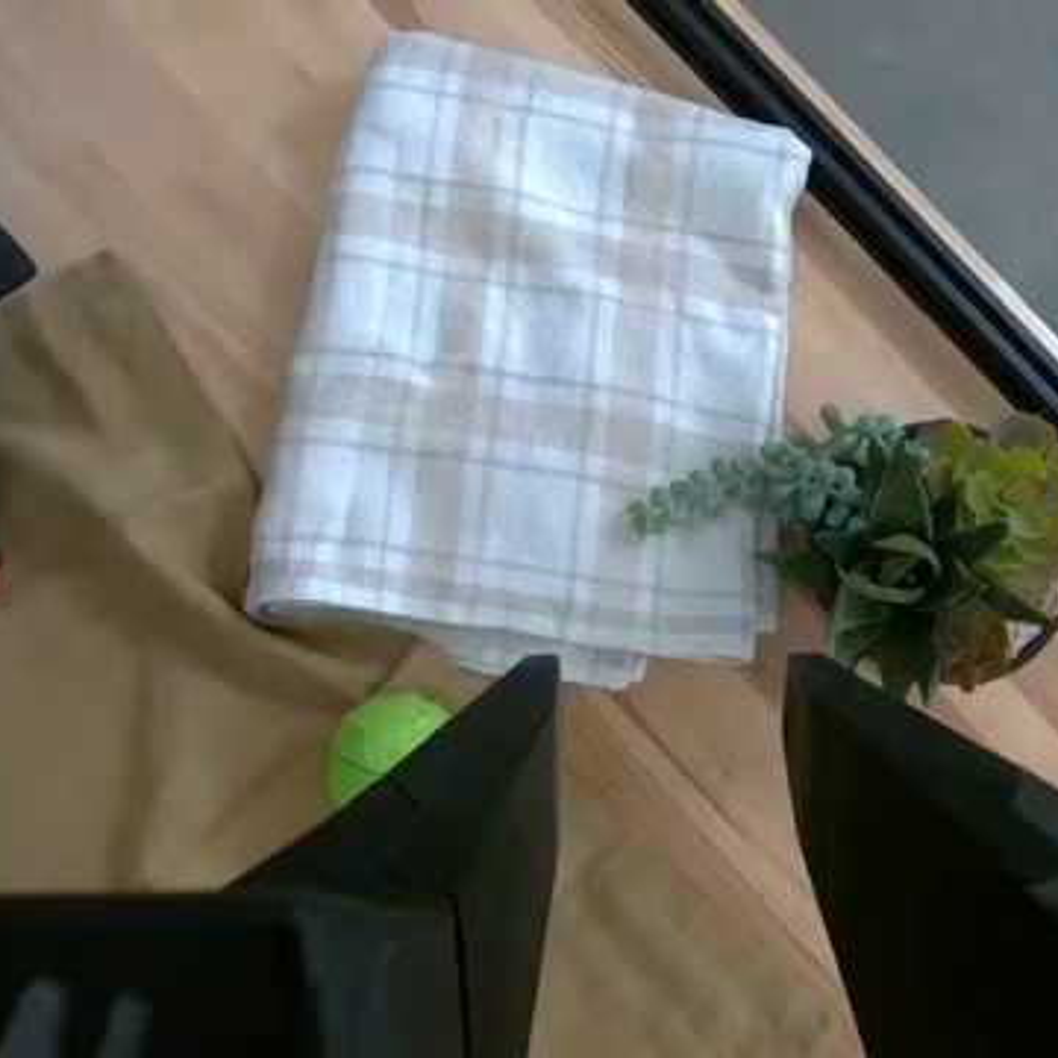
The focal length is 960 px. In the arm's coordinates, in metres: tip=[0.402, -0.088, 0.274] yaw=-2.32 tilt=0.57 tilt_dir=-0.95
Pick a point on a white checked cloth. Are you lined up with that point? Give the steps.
White checked cloth: pixel (539, 351)
Going straight down, the gripper lands at: (529, 712)
Offset right in the image ≈ 0.000 m
Offset up in the image ≈ 0.144 m
Image right, in the arm's axes = (cos(yaw), sin(yaw)) = (cos(-2.32), sin(-2.32)) = (-0.681, -0.732)
Image up, in the arm's axes = (-sin(yaw), cos(yaw)) = (0.732, -0.681)
Move = offset right × image right + offset up × image up = 0.000 × (-0.681, -0.732) + 0.144 × (0.732, -0.681) = (0.105, -0.098) m
Target = tip + move = (0.402, -0.088) + (0.105, -0.098) = (0.507, -0.186) m
Distance to move = √(0.105² + (-0.098)²) = 0.144 m
Lined up (within 0.02 m)? 0.144 ≥ 0.02, so no
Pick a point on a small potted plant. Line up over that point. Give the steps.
Small potted plant: pixel (924, 512)
Going straight down, the gripper lands at: (529, 712)
Offset right in the image ≈ 0.132 m
Offset up in the image ≈ 0.068 m
Image right, in the arm's axes = (cos(yaw), sin(yaw)) = (cos(-2.32), sin(-2.32)) = (-0.681, -0.732)
Image up, in the arm's axes = (-sin(yaw), cos(yaw)) = (0.732, -0.681)
Move = offset right × image right + offset up × image up = 0.132 × (-0.681, -0.732) + 0.068 × (0.732, -0.681) = (-0.040, -0.143) m
Target = tip + move = (0.402, -0.088) + (-0.040, -0.143) = (0.362, -0.231) m
Distance to move = √((-0.040)² + (-0.143)²) = 0.148 m
Lined up already (within 0.02 m)? 0.148 ≥ 0.02, so no
